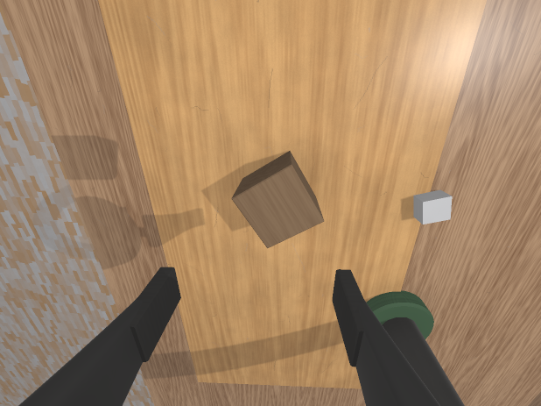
Tell me how far into the scene the block near (432,207) sits, measured from the camera. (in centimeters)
The block near (432,207) has a depth from the camera of 21.3 centimetres.

Tell me how far into the scene the surface at (516,305) sits, measured from the camera. (in centimeters)
The surface at (516,305) has a depth from the camera of 28.1 centimetres.

Tell me how far into the scene the surface at (210,11) sits, measured from the camera. (in centimeters)
The surface at (210,11) has a depth from the camera of 17.6 centimetres.

